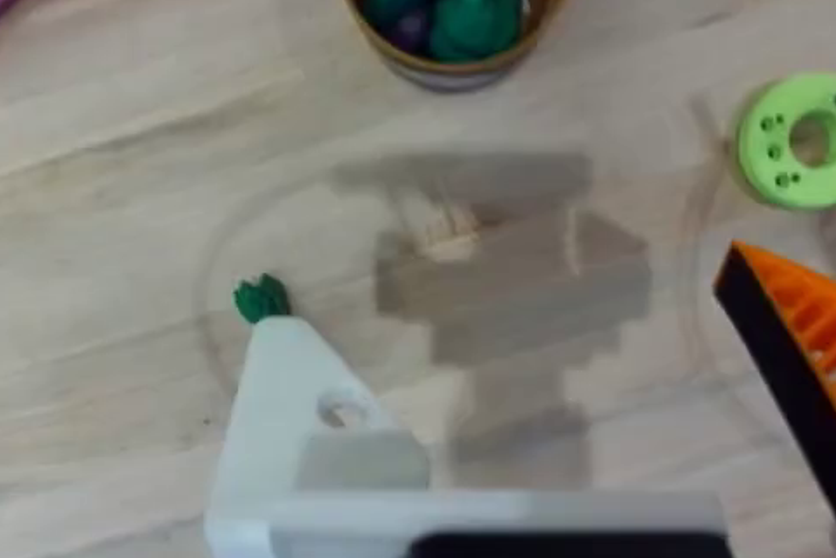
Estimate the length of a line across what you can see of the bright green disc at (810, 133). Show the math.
Actual size ≈ 9.3 cm
Edges: (810, 73), (810, 207)
Apparent size = 207 − 73 = 134 px
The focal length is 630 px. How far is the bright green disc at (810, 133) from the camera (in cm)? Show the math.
Distance from the camera = focal length × actual size / apparent size = 630 × 9.3 / 134 = 43.7 cm
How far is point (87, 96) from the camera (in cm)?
47.8
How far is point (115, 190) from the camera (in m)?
0.47
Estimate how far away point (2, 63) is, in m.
0.48
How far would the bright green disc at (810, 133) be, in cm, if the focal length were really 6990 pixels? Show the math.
Distance from the camera = focal length × actual size / apparent size = 6990 × 9.3 / 134 = 485.1 cm
